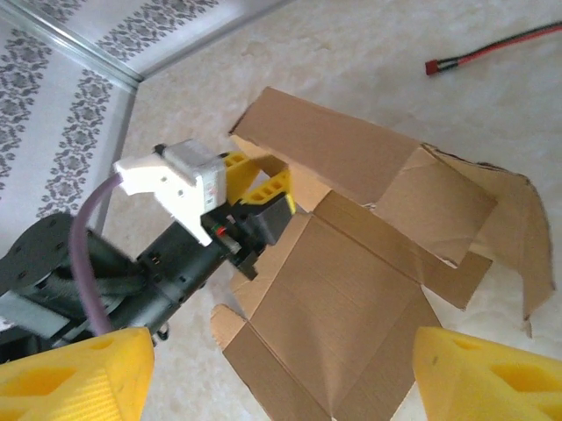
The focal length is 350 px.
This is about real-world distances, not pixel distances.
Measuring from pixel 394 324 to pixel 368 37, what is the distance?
1.114 ft

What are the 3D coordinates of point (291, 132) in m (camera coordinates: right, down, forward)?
(0.007, -0.055, 0.232)

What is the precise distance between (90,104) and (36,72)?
112 millimetres

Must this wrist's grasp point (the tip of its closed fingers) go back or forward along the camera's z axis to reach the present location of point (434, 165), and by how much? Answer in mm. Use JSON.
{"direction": "forward", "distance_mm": 73}

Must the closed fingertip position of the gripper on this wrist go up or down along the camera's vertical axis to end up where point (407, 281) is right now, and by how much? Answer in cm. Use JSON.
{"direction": "down", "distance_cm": 2.7}

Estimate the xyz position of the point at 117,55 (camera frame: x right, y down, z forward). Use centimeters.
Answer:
(-37.0, -35.8, 77.3)

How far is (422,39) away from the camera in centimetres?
37.8

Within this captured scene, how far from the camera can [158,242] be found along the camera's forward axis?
0.291 metres

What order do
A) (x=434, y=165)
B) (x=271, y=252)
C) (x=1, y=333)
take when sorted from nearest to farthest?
1. (x=434, y=165)
2. (x=1, y=333)
3. (x=271, y=252)

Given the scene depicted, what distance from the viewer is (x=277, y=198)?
0.293 metres

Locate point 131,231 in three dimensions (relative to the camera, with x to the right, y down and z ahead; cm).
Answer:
(-28.1, 3.2, 64.5)

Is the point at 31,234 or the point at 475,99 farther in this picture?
the point at 475,99

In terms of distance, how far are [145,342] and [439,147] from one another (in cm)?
32.4

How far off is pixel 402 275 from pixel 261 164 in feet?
0.553

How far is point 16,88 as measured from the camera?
2.182 ft

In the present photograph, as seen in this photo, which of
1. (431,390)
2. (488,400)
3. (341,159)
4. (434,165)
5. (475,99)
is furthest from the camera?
(475,99)

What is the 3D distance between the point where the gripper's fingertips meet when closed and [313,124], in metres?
0.159

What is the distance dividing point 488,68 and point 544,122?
77 millimetres

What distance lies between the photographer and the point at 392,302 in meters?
0.321

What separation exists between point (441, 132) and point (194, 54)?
0.535 metres

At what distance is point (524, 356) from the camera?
0.236ft

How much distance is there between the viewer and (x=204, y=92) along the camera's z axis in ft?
2.038

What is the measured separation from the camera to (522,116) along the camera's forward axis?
0.297 metres

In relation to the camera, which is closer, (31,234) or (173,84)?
(31,234)

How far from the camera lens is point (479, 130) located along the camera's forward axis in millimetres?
316

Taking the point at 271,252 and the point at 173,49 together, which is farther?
the point at 173,49

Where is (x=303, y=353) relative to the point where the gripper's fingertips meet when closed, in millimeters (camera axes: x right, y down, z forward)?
(23, 111, 269)
